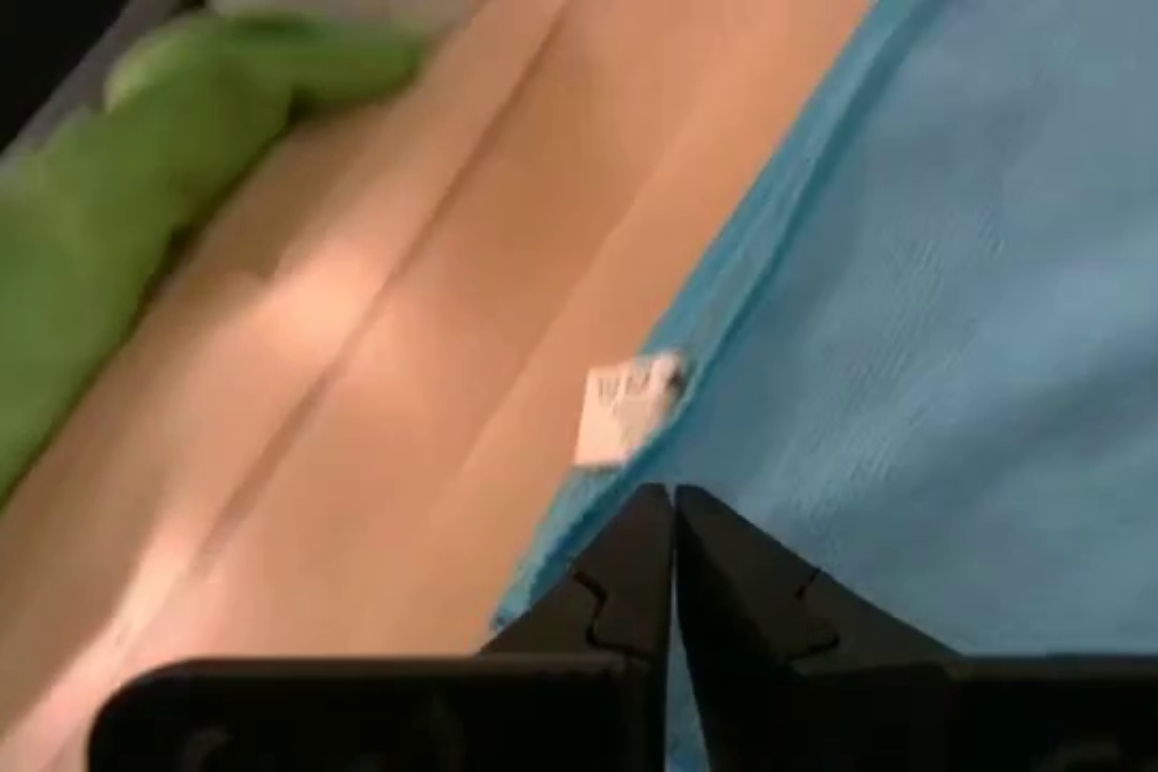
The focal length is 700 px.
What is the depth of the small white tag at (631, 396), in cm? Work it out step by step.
True span ≈ 2.2 cm
Edge pixels: (621, 463), (637, 359)
Span in pixels = √((637 − 621)² + (463 − 359)²) = 105 px
Distance from the camera = focal length × true span ÷ span in pixels = 700 × 2.2 ÷ 105 = 14.7 cm
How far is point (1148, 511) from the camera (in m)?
0.10
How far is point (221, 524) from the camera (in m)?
0.17
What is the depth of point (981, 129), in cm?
13.6
